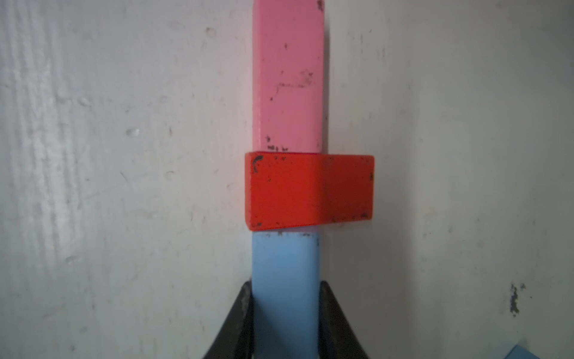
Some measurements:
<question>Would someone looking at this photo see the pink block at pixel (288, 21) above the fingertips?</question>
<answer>Yes</answer>
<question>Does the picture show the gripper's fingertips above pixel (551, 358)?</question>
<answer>Yes</answer>
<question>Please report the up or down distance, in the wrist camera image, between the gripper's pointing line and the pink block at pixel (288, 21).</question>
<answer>Up by 10.3 centimeters</answer>
